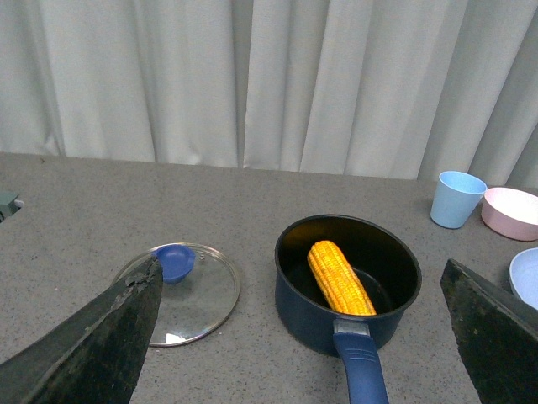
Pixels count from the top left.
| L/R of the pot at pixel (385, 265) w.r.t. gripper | right |
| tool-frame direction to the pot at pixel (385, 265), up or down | down |
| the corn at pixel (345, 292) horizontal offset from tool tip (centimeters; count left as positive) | -7.6 |
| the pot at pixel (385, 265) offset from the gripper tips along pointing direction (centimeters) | 26.7 |
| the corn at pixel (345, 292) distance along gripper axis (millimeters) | 200 |
